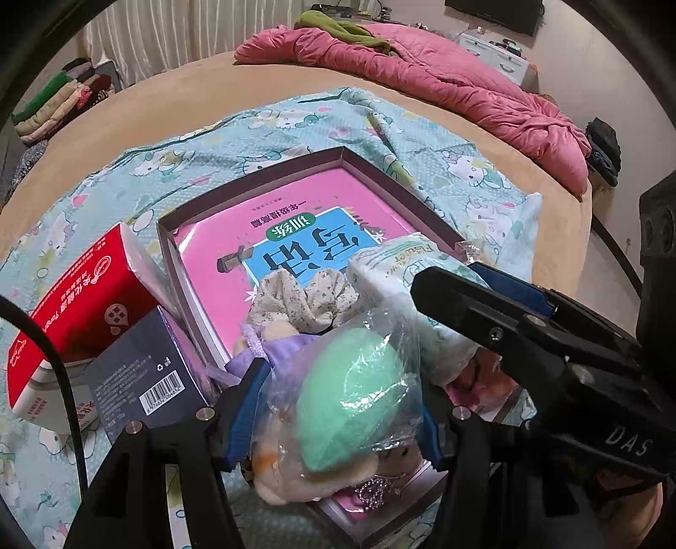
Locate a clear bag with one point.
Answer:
[350, 397]

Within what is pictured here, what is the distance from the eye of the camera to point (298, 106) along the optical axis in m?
0.41

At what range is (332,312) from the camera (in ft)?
0.55

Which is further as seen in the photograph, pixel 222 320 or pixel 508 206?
pixel 508 206

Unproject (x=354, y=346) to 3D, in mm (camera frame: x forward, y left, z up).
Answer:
(96, -7, -19)

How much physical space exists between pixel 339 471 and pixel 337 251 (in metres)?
0.18

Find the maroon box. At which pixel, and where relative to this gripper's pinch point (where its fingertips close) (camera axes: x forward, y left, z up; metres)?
(270,178), offset (0.119, 0.069, 0.160)

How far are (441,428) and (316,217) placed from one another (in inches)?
8.60

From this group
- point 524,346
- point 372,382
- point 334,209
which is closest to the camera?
point 524,346

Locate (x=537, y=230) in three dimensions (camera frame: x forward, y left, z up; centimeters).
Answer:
(26.5, -27.3, 8.8)

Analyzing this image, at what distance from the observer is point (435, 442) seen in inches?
2.60

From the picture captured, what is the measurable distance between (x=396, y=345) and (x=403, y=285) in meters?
0.03

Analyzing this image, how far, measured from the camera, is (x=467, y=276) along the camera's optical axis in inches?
4.74

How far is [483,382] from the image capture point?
0.519 feet

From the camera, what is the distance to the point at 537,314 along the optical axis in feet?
0.22

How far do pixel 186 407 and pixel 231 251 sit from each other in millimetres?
148

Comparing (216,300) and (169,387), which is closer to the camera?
(169,387)

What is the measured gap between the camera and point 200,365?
0.425ft

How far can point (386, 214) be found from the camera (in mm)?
258
